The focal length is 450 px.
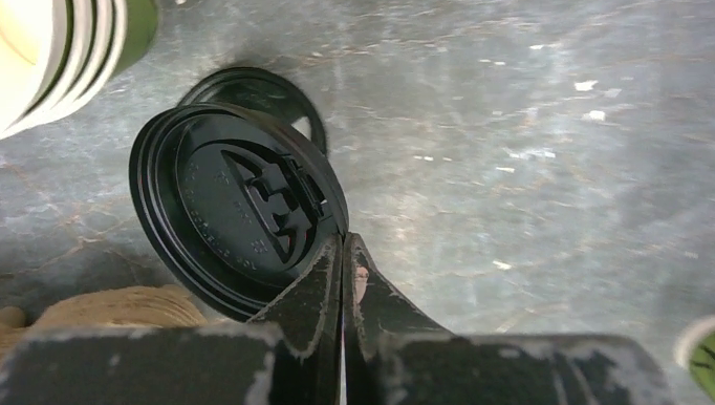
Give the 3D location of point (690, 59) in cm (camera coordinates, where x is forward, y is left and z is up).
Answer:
(31.3, -23.2, 10.0)

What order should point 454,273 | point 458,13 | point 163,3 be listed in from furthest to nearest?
point 454,273, point 458,13, point 163,3

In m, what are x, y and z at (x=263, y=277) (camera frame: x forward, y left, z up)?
(0.189, 0.039, -0.031)

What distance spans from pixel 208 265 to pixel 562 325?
315 mm

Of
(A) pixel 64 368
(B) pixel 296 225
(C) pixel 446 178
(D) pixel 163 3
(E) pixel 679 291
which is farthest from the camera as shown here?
(E) pixel 679 291

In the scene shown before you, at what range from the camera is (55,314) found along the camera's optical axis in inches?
9.85

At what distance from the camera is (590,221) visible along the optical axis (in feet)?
1.150

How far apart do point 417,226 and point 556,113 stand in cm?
12.4

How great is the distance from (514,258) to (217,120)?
0.269 meters

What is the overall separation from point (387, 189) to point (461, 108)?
7.4 cm

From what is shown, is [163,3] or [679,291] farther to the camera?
[679,291]

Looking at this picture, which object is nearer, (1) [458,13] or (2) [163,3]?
(2) [163,3]

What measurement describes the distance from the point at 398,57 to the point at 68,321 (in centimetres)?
24.5

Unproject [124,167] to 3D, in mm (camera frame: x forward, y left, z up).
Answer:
(286, 149, 23)

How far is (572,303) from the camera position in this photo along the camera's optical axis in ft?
1.239

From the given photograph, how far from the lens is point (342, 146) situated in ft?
0.988

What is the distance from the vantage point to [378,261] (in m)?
0.338

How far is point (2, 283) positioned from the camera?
0.303 meters

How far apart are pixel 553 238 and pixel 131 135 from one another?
1.013 ft

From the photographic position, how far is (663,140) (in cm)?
33.3

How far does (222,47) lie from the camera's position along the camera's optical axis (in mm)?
268

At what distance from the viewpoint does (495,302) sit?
0.366 meters

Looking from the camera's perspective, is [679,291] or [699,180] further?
[679,291]
